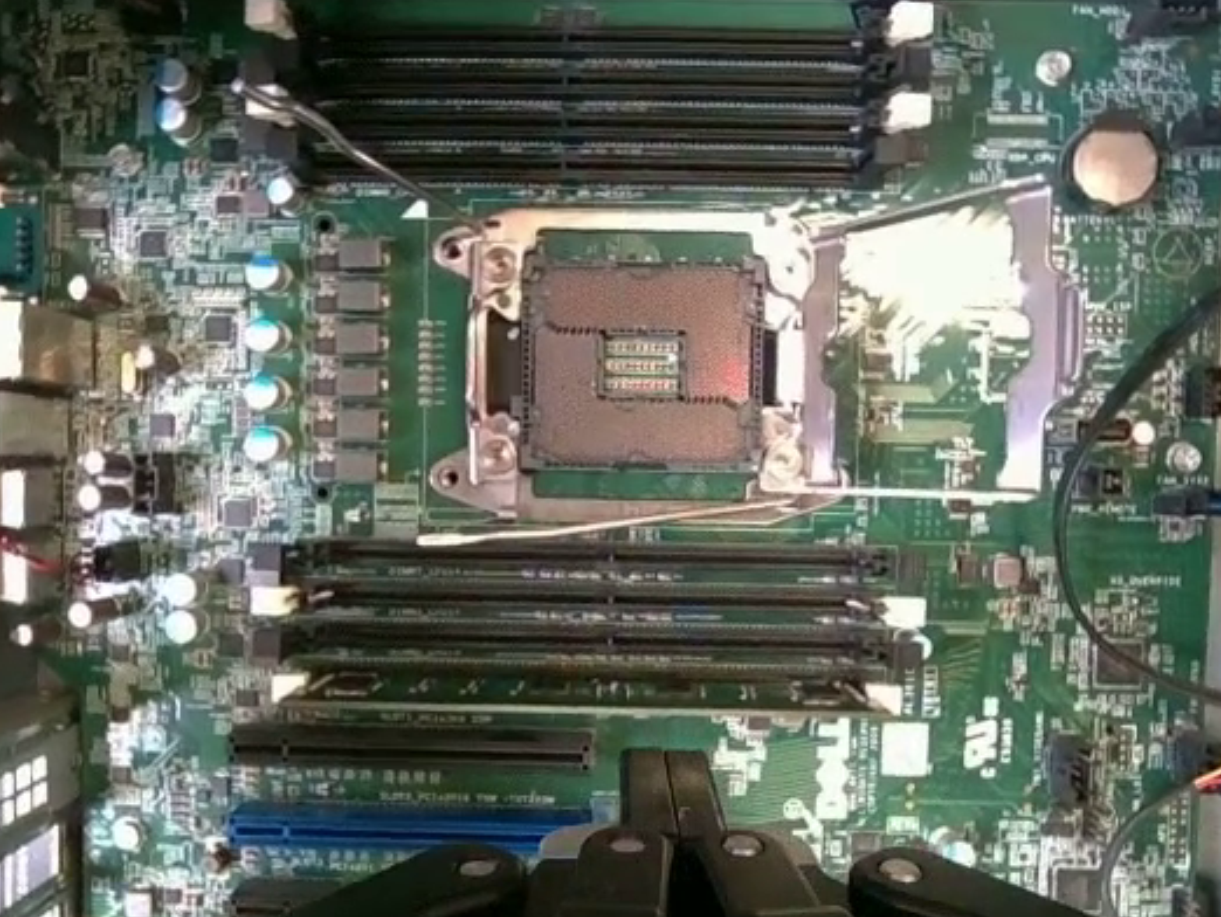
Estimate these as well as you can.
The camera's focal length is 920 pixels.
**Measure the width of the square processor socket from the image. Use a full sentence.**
In reality, the square processor socket is 5.7cm wide.

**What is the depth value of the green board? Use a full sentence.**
Measured from the camera, the green board is 23.0cm away.

